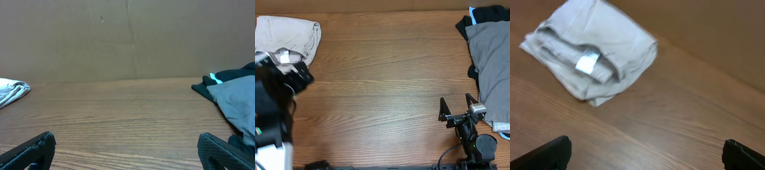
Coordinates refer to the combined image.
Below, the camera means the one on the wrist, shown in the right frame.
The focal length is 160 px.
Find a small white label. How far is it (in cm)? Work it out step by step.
Position in the image: (586, 61)
Opposite edges: (581, 71), (595, 49)
Span in the image = sqrt((595 - 581)**2 + (71 - 49)**2) = 26 px
True span ~ 6.6 cm
Distance from the camera = focal length * true span / span in the image = 160 * 6.6 / 26 = 40.6 cm
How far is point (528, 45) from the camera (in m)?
0.397
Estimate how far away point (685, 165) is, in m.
0.391
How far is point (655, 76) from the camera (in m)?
0.492
